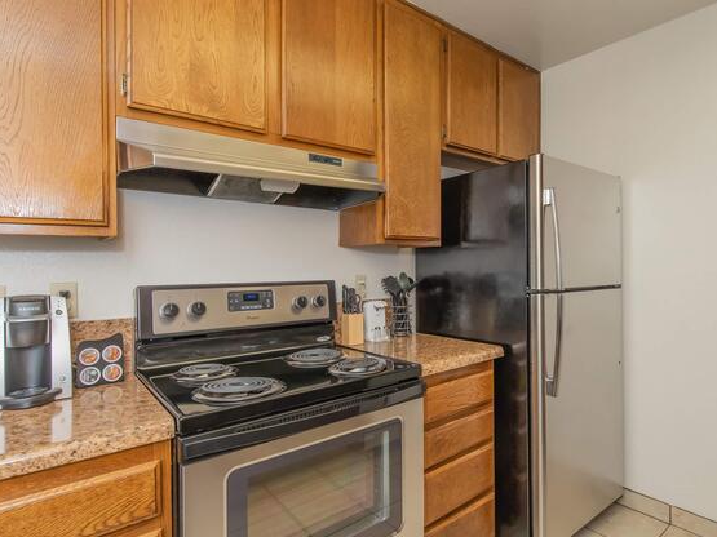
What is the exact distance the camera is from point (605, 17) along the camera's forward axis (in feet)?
6.62

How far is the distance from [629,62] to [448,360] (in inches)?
72.9

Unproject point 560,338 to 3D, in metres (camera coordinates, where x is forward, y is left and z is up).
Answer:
(1.80, -0.85, -0.30)

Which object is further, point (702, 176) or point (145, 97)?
point (702, 176)

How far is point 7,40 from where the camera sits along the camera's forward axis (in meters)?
1.09

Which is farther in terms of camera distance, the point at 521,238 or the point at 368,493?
the point at 521,238

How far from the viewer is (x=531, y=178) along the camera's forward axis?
1759 millimetres

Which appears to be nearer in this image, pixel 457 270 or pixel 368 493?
pixel 368 493

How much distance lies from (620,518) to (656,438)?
0.43 m

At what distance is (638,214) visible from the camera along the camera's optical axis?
7.09ft

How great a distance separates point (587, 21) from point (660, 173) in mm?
816

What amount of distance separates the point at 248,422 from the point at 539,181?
1.41 metres

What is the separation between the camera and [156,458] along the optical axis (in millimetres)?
1003

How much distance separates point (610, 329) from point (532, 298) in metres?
0.64

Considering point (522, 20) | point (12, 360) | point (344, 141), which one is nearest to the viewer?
point (12, 360)

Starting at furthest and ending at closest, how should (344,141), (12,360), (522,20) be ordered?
1. (522,20)
2. (344,141)
3. (12,360)

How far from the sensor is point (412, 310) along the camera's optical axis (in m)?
2.30

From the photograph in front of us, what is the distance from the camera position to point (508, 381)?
186cm

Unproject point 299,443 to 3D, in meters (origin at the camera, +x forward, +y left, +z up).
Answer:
(1.16, 0.16, -0.47)

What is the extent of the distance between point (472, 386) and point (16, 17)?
5.92 ft

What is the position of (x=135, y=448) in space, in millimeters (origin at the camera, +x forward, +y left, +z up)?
(978, 492, -398)

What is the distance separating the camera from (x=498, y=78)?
7.53 ft

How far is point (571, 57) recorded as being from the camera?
2.40 metres
